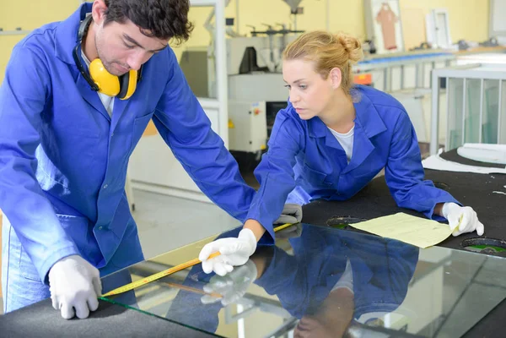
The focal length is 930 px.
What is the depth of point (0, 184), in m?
2.465
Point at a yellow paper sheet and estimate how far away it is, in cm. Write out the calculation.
Location: (407, 229)
Edge pixels: (350, 224), (450, 234)
Apparent span = sqrt((450 - 350)^2 + (234 - 224)^2) = 100 px
True span: about 32.5 cm
Distance from the camera = focal length * true span / apparent span = 930 * 32.5 / 100 = 302.2 cm
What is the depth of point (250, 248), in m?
2.763
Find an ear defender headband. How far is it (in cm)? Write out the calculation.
Location: (102, 74)
Edge pixels: (78, 30), (128, 98)
Apparent span = sqrt((128 - 78)^2 + (98 - 30)^2) = 84 px
True span: about 24.5 cm
Distance from the camera = focal length * true span / apparent span = 930 * 24.5 / 84 = 271.2 cm
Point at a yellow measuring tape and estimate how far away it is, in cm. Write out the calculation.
Location: (168, 272)
Edge pixels: (102, 296), (289, 225)
Apparent span = sqrt((289 - 102)^2 + (296 - 225)^2) = 200 px
True span: about 55.1 cm
Distance from the camera = focal length * true span / apparent span = 930 * 55.1 / 200 = 256.2 cm
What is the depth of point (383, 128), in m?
3.308
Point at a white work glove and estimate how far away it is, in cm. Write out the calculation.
Location: (74, 286)
Edge pixels: (69, 256), (80, 318)
Apparent span = sqrt((80 - 69)^2 + (318 - 256)^2) = 63 px
True span: about 15.9 cm
Distance from the camera = focal length * true span / apparent span = 930 * 15.9 / 63 = 234.7 cm
